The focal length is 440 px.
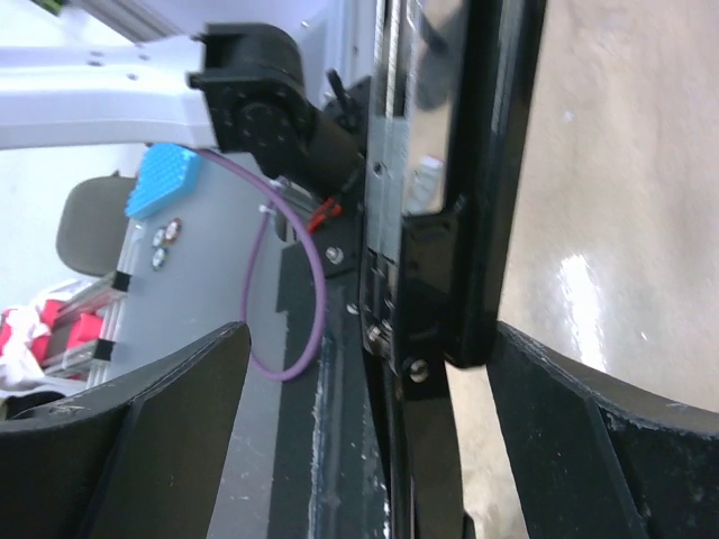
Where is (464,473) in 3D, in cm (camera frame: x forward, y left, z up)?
(25.1, -5.5, -11.2)

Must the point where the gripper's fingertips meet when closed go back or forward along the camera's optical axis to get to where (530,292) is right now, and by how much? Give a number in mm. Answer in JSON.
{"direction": "forward", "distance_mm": 109}

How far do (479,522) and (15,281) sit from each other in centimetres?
230.0

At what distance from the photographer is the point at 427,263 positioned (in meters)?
0.110

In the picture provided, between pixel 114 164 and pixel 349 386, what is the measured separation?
8.307 ft

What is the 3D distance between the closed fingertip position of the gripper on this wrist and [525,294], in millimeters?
146

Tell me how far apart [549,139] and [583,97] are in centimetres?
3.2

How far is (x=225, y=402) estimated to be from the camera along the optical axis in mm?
127

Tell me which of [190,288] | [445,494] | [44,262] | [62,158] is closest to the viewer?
[445,494]

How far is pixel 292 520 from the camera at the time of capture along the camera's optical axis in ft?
1.035

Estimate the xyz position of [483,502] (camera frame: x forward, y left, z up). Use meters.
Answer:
(0.238, -0.063, -0.123)

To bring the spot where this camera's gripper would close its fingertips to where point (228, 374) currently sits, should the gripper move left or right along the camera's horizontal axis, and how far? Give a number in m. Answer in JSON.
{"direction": "left", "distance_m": 0.040}

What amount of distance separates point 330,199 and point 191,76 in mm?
145

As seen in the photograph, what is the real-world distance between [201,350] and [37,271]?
2345 mm

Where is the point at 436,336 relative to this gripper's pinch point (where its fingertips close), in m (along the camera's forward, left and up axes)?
(-0.031, -0.020, 0.002)

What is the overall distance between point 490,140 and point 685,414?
0.211 ft

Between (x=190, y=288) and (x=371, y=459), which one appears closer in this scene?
(x=371, y=459)

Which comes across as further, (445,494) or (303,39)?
(303,39)

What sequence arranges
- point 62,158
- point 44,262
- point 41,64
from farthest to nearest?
point 62,158 → point 44,262 → point 41,64

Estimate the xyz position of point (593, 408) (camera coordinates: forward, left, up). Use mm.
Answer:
(77, -40, -23)

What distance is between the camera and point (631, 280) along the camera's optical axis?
22.4 centimetres

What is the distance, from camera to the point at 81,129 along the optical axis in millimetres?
286

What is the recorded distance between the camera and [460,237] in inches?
4.29

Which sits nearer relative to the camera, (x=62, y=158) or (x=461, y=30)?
(x=461, y=30)

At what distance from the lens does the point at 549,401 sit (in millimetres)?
95

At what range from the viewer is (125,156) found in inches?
94.69

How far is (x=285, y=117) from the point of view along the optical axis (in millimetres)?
298
